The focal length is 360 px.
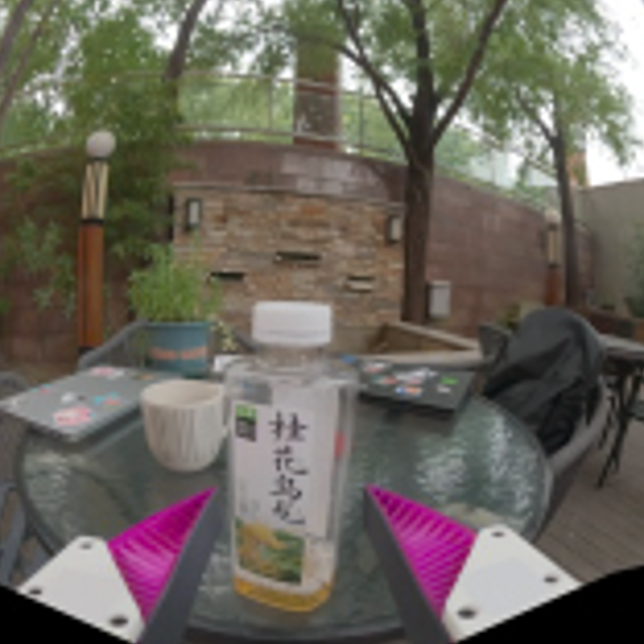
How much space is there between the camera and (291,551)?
17.1 cm

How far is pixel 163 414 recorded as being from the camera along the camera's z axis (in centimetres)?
32.2

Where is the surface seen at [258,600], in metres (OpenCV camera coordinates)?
(-0.038, 0.181, 0.180)

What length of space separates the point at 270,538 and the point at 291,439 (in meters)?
0.065

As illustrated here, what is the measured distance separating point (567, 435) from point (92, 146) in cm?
298.4

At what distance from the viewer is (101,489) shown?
283mm

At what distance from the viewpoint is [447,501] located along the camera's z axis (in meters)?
0.309

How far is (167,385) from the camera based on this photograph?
38.4 centimetres

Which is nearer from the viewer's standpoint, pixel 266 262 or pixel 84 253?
pixel 84 253

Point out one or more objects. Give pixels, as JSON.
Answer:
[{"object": "glass tabletop", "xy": [88, 485]}]

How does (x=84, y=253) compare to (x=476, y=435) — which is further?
(x=84, y=253)

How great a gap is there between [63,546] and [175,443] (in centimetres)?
16.2

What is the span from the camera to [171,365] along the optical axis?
0.690 meters

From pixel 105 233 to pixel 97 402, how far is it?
2.554 metres

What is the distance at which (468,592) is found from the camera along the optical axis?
63 mm

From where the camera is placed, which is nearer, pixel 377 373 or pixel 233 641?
pixel 233 641

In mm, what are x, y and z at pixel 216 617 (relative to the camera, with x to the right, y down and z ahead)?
(-63, 185, 162)

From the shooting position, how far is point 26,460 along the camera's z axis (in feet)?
0.961
